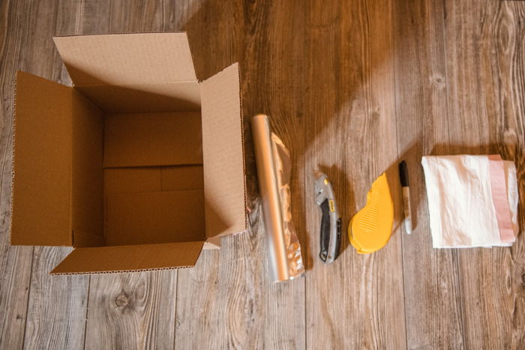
Width of the crinkled foil please.
49 mm.
Please check if the yellow tape dispenser's width goes beyond 35 mm.
Yes.
Next: overall length of the black marker.
138 mm.
17 mm of clearance, enough for the utility knife?
No.
Judging by the image, how wide do you think the black marker is?
13 mm.
Judging by the image, how wide do you think the brown cardboard flap at <42, 163> is?
82 mm.
At what distance from the camera does the brown cardboard flap at <42, 163> appear?
600 mm.
